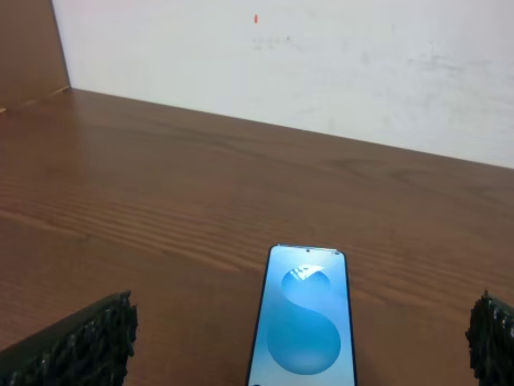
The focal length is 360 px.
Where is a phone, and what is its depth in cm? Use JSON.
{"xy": [304, 343], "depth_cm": 26.4}
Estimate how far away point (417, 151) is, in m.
0.60
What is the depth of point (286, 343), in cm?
26.3
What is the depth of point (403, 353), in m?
0.28
